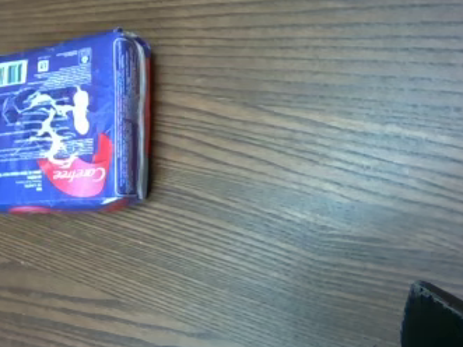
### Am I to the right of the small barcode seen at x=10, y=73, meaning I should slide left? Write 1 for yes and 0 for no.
1

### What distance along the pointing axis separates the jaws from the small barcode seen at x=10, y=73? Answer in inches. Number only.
10.0

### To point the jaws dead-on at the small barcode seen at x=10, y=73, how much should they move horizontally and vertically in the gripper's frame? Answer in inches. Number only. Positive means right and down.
[-5.1, 1.0]

